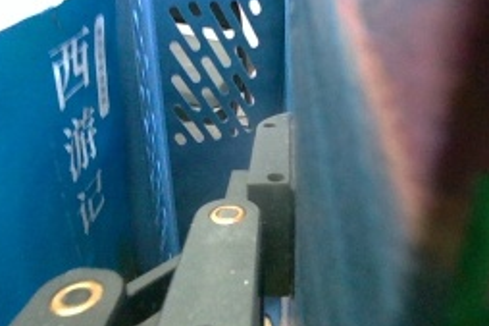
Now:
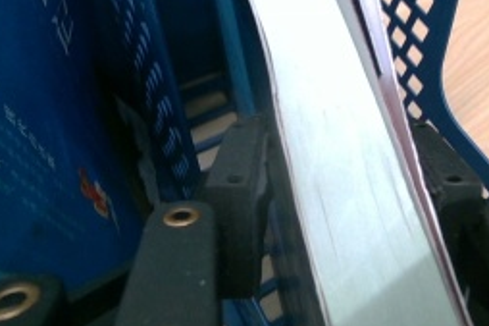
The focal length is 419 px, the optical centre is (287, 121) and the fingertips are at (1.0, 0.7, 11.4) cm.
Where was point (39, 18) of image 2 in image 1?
[61, 193]
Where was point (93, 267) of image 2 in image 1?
out of view
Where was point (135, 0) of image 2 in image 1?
[160, 182]
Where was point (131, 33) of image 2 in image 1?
[159, 219]
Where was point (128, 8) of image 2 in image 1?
[157, 192]
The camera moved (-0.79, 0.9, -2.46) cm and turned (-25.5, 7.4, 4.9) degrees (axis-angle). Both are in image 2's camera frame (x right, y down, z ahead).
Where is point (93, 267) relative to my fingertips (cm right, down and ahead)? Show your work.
Match in image 1: out of view, so can't triangulate
Estimated depth: about 12.8 cm
Right of the camera = (x - centre x) * depth / focal length = (93 - 287) * 12.8 / 419 = -5.9 cm
Down from the camera = (y - centre y) * depth / focal length = (267 - 121) * 12.8 / 419 = 4.5 cm
From the fingertips = (right, down, depth) - fingertips = (-5.9, 4.5, 12.8) - (1.0, 0.7, 11.4) = (-6.9, 3.8, 1.4) cm
Would closing now pinch that exact spot? no
